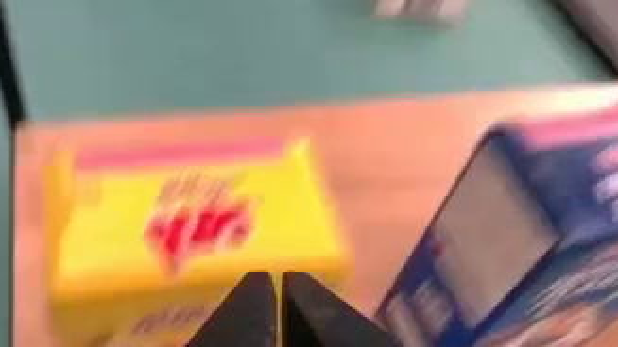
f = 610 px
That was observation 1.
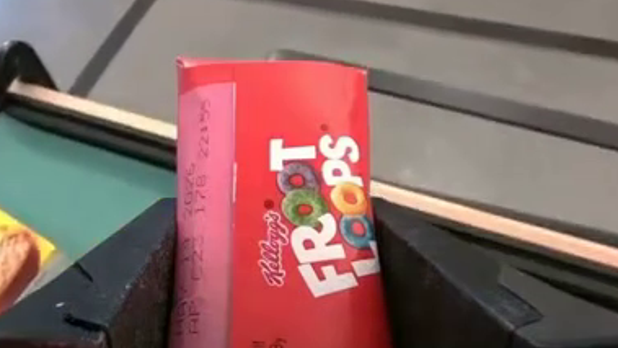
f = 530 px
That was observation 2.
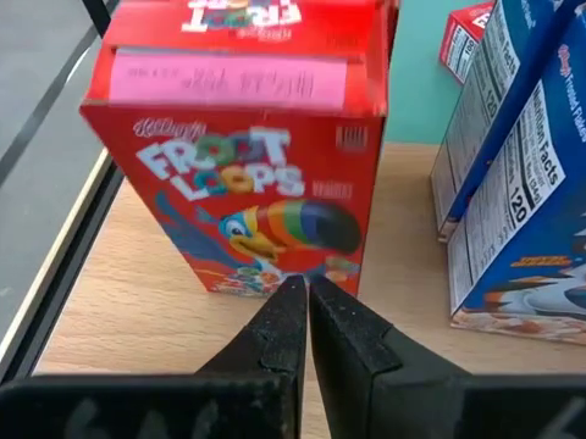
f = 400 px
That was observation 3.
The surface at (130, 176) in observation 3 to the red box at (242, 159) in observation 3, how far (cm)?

3.5 centimetres

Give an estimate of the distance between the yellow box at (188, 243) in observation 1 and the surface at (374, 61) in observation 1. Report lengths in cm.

34.9 centimetres

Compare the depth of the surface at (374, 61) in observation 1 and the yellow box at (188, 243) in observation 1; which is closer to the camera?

The yellow box at (188, 243) in observation 1

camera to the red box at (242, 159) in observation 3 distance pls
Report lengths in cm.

9.8 centimetres

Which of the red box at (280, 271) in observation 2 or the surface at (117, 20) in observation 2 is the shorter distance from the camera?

The red box at (280, 271) in observation 2

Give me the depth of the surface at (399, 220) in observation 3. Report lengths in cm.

21.0 centimetres

